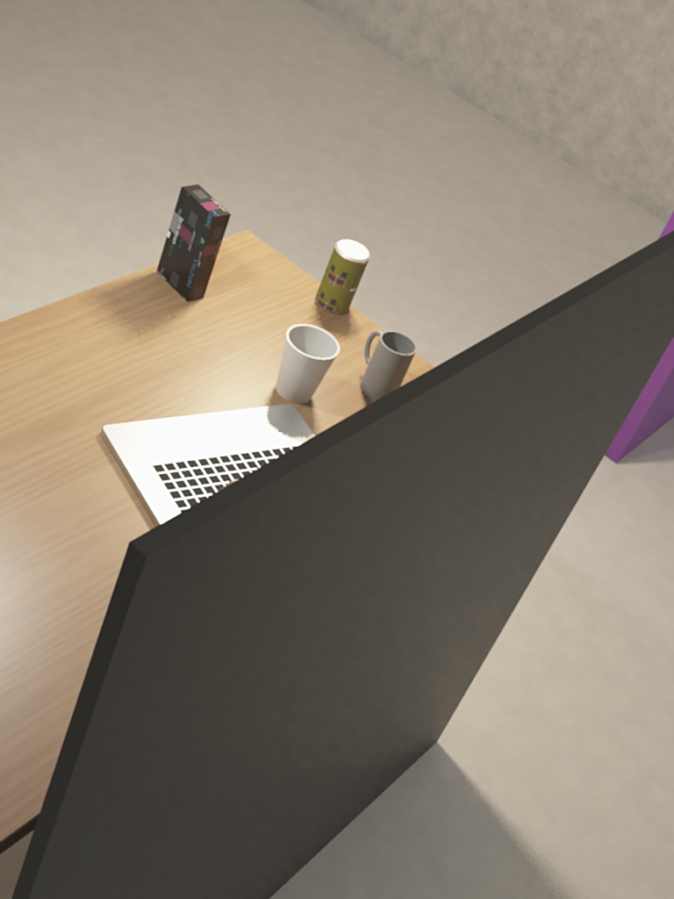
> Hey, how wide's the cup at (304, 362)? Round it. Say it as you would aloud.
eight centimetres
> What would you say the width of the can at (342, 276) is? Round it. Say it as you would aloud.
six centimetres
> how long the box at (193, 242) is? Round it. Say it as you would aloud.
eighteen centimetres
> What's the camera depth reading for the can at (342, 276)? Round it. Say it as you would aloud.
two hundred fifty-six centimetres
